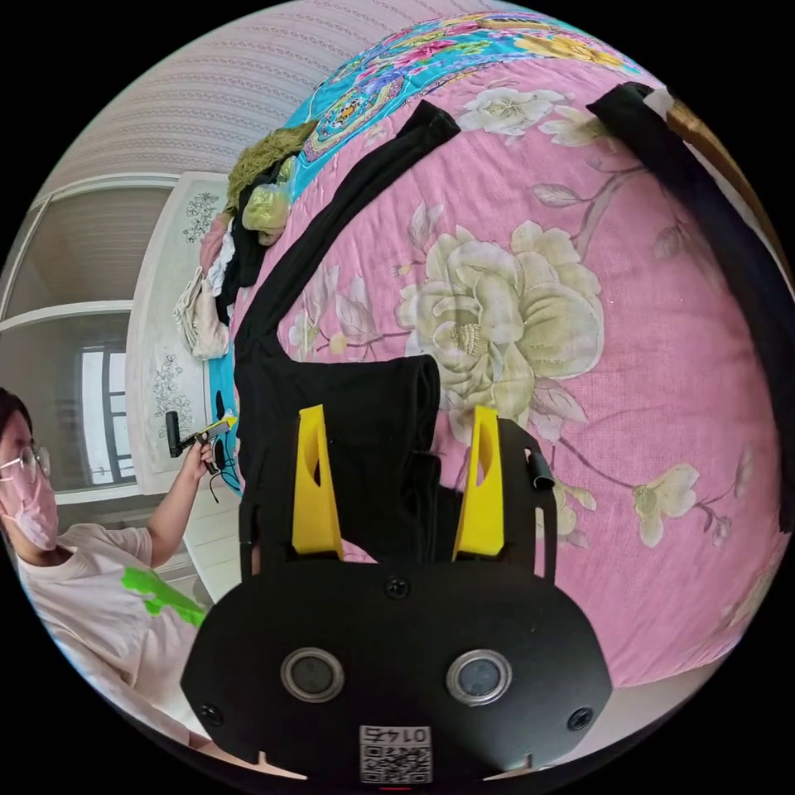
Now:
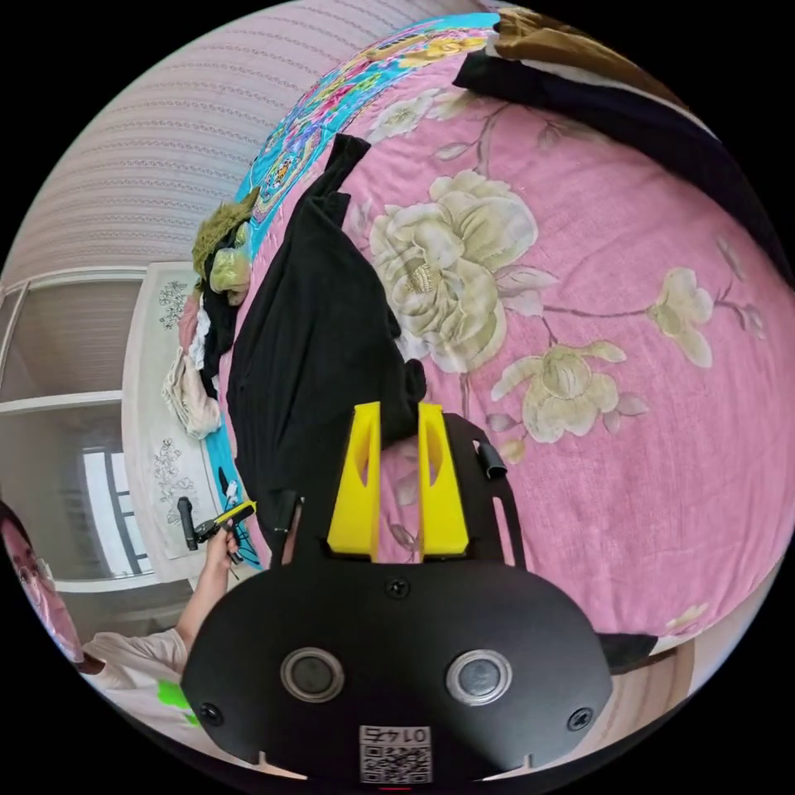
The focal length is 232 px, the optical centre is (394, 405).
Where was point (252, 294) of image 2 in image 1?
[285, 244]
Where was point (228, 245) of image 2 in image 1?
[269, 180]
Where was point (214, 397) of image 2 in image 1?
[225, 323]
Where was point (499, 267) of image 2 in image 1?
[544, 375]
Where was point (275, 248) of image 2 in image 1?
[320, 204]
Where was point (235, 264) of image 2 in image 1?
[273, 205]
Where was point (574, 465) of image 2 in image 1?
hidden
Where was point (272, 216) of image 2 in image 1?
[324, 161]
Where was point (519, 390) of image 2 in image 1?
hidden
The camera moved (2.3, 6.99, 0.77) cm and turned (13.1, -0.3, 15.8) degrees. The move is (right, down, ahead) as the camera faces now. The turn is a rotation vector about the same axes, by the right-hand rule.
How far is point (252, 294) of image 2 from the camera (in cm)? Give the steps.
Match in image 1: (285, 244)
Lens distortion: too large to triangulate
Depth ≈ 39.2 cm
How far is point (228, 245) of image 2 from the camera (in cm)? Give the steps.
Match in image 1: (269, 180)
Lens distortion: too large to triangulate
Depth ≈ 37.0 cm
